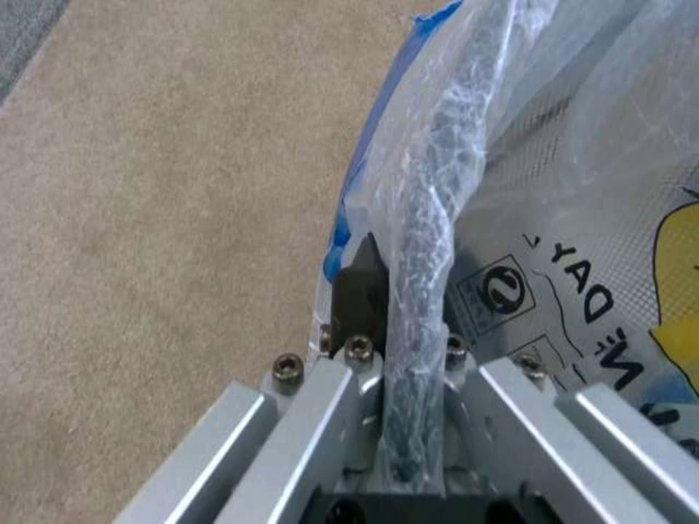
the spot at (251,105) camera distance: 18 in
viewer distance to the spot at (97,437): 14 in
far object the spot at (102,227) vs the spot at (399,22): The spot at (399,22)
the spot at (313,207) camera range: 17 in
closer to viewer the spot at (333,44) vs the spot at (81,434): The spot at (81,434)
